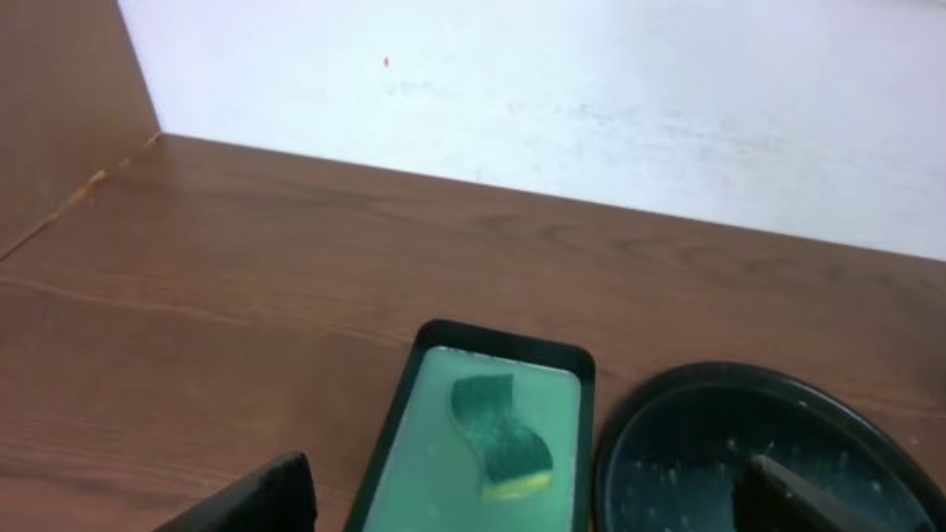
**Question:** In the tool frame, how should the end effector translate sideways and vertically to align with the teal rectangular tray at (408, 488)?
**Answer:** 103 millimeters left and 283 millimeters down

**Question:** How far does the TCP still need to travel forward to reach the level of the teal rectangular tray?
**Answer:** about 269 millimeters

